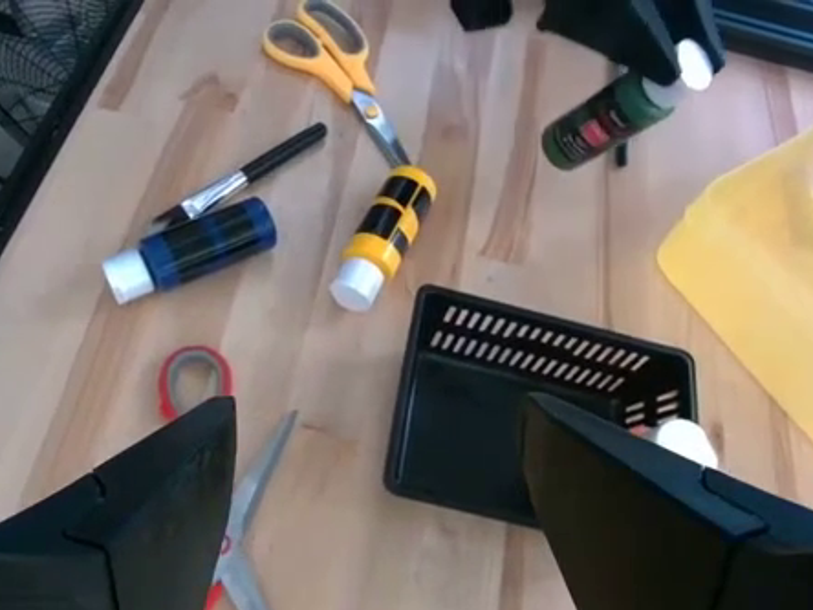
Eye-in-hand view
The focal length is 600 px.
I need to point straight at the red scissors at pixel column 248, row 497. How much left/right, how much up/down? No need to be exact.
Move 55 mm to the left and 134 mm down to align with the red scissors at pixel column 248, row 497.

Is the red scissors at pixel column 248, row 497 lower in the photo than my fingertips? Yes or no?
Yes.

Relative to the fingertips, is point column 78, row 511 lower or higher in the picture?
In the picture, point column 78, row 511 appears lower than the fingertips.

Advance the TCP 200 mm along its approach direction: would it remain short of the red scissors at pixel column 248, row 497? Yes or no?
No

